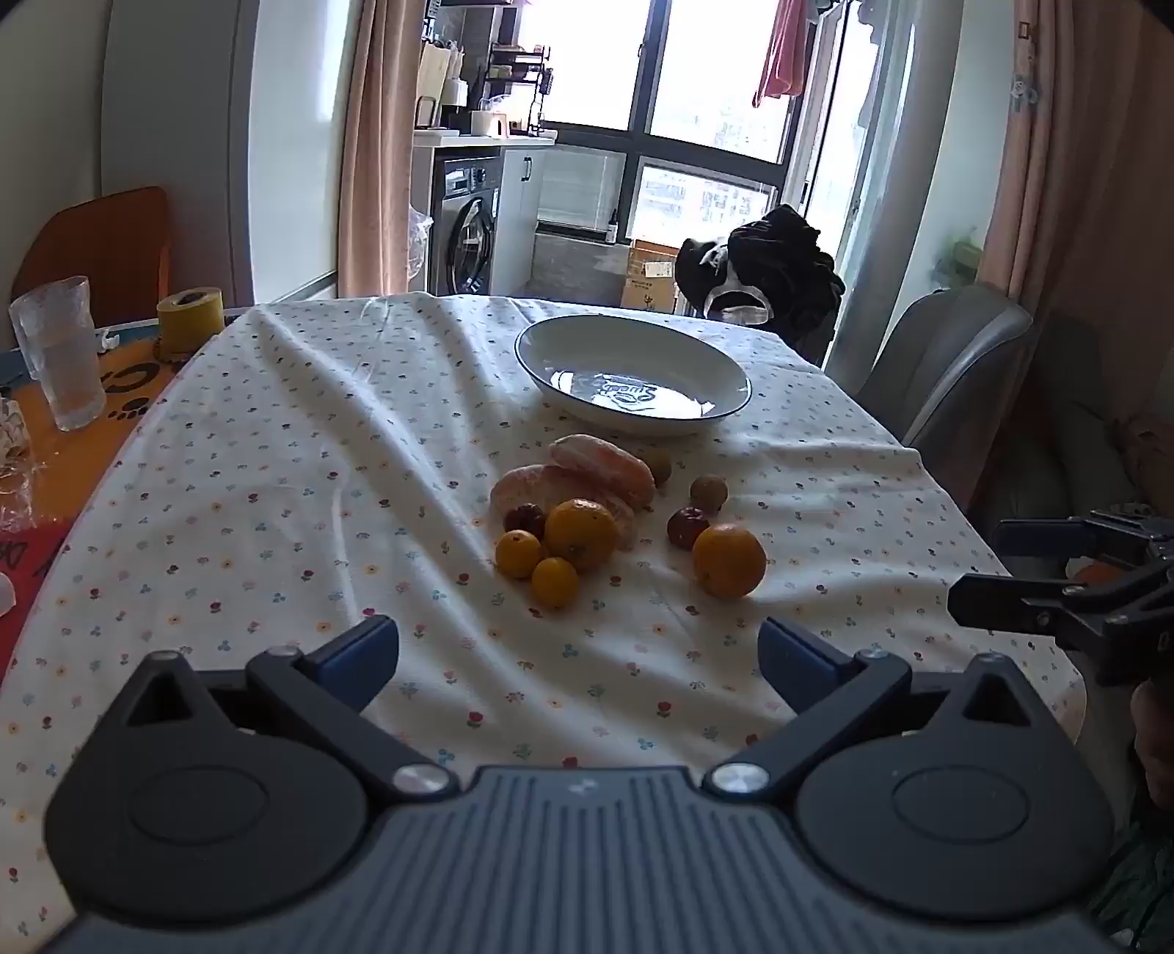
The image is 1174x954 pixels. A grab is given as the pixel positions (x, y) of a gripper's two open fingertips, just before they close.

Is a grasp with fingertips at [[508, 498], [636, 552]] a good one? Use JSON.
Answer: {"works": false, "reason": "slips"}

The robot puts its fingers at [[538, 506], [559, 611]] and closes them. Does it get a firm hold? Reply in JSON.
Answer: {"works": false, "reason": "slips"}

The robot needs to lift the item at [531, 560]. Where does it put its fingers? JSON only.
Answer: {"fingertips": [[473, 552], [635, 562]]}

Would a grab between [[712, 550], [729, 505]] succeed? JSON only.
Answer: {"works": false, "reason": "misses"}

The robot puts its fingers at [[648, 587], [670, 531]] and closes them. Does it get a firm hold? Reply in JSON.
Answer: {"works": false, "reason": "misses"}

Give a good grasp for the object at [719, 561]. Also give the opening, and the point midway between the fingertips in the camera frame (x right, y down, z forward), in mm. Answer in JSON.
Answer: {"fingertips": [[652, 557], [788, 594]], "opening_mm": 83, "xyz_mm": [81, 49, 301]}

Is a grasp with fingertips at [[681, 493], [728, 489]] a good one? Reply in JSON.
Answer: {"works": true}

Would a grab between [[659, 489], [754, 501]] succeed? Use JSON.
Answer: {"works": true}

